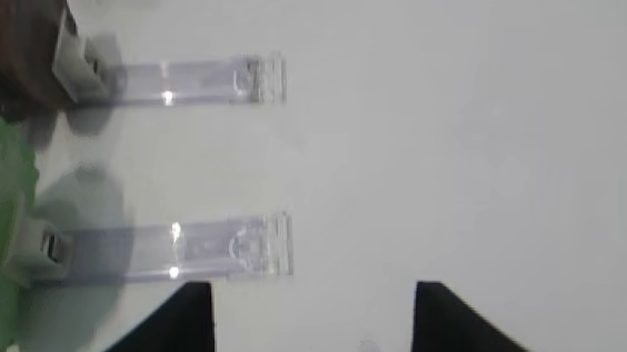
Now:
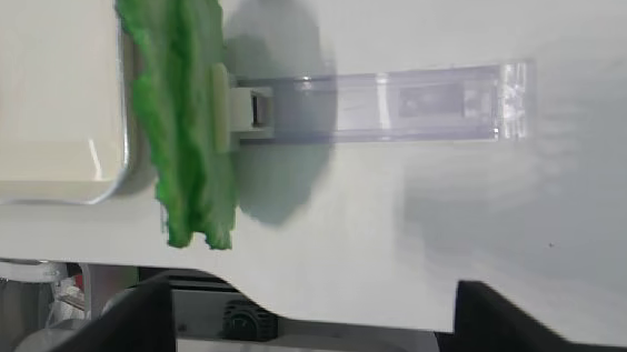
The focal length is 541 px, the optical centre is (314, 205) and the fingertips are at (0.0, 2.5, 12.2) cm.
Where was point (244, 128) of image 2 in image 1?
[33, 255]
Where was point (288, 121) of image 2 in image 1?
[84, 264]
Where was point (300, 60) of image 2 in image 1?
[104, 219]
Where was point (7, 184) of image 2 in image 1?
out of view
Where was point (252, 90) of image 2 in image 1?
[50, 226]
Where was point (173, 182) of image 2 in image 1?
out of view
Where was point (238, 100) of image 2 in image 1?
[30, 227]
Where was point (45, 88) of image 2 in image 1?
out of view
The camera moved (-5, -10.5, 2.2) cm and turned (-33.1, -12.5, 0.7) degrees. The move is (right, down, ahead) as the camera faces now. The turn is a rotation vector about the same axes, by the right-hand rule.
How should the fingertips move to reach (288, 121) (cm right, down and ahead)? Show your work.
In image 1: (84, 264)
Lens distortion: small
With the camera's turn undone = (84, 264) rotated by (33.1, 12.5, -0.7) degrees = (198, -61)
Shift in y = -61 − 121 = -182 px
Pixels from centre = -61 − 205 = -266 px
Depth = (focal length × move down − pixels from centre × move ahead) / shift = (541 × (-10.5) − (-266) × 2.2) / (-182) = (-5680.5 − (-585.2)) / (-182) = -5095.3 / (-182) = 28.0 cm
Right of the camera = (x − centre x) × depth / focal length = (288 − 314) × 28.0 / 541 = -1.3 cm
Down from the camera = (y − centre y) × depth / focal length = (121 − 205) × 28.0 / 541 = -4.3 cm
Offset = (right, down, depth) − fingertips = (-1.3, -4.3, 28.0) − (0.0, 2.5, 12.2) = (-1.3, -6.8, 15.8) cm
Would closing now pinch that exact spot? no
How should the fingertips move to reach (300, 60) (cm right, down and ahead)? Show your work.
In image 1: (104, 219)
Lens distortion: small
With the camera's turn undone = (104, 219) rotated by (33.1, 12.5, -0.7) degrees = (209, -116)
Shift in y = -116 − 60 = -176 px
Pixels from centre = -116 − 205 = -321 px
Depth = (focal length × move down − pixels from centre × move ahead) / shift = (541 × (-10.5) − (-321) × 2.2) / (-176) = (-5680.5 − (-706.2)) / (-176) = -4974.3 / (-176) = 28.3 cm
Right of the camera = (x − centre x) × depth / focal length = (300 − 314) × 28.3 / 541 = -0.7 cm
Down from the camera = (y − centre y) × depth / focal length = (60 − 205) × 28.3 / 541 = -7.6 cm
Offset = (right, down, depth) − fingertips = (-0.7, -7.6, 28.3) − (0.0, 2.5, 12.2) = (-0.7, -10.1, 16.1) cm
Would closing now pinch that exact spot? no
